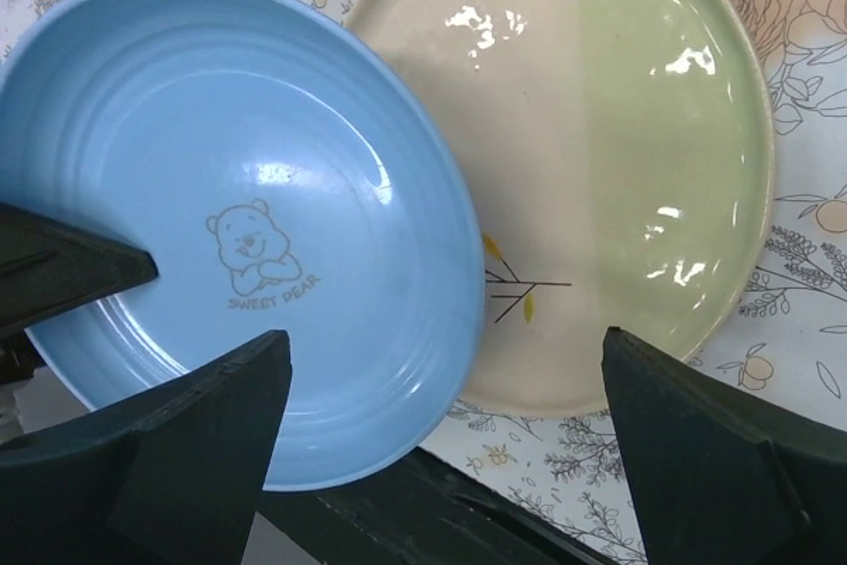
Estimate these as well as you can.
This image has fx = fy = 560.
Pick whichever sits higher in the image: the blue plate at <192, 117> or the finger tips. the blue plate at <192, 117>
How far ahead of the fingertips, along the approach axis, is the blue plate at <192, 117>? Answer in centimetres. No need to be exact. 9
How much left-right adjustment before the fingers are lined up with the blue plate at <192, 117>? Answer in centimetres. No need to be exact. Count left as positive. +10
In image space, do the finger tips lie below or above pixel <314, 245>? below
